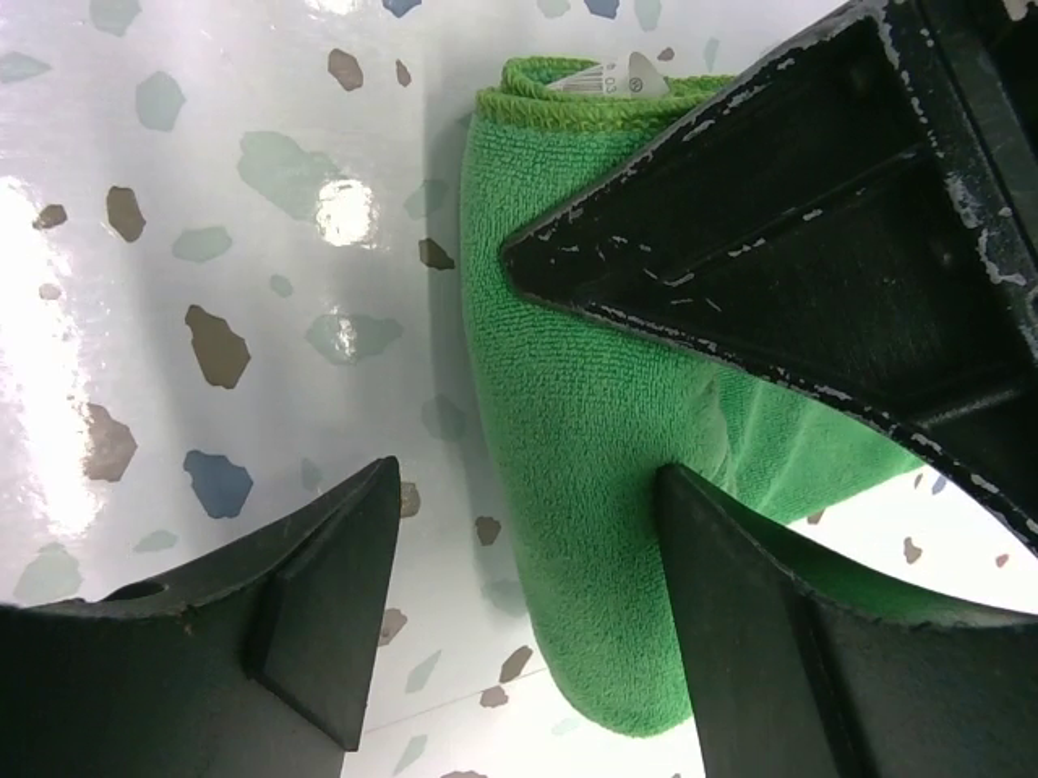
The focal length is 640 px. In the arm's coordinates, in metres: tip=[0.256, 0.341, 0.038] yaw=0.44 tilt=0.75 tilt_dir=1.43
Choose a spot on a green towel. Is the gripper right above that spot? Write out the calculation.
Green towel: pixel (589, 406)
Going straight down, the gripper lands at: (525, 475)
Gap right in the image ≈ 0.009 m
Gap up in the image ≈ 0.019 m
Image right, in the arm's axes = (cos(yaw), sin(yaw)) = (cos(0.44), sin(0.44)) = (0.905, 0.426)
Image up, in the arm's axes = (-sin(yaw), cos(yaw)) = (-0.426, 0.905)
Move = gap right · image right + gap up · image up = 0.009 · (0.905, 0.426) + 0.019 · (-0.426, 0.905) = (0.000, 0.021) m
New position = tip + move = (0.256, 0.341) + (0.000, 0.021) = (0.256, 0.362) m
Distance to move = √(0.000² + 0.021²) = 0.021 m
Lined up (within 0.02 m)? 0.021 ≥ 0.02, so no
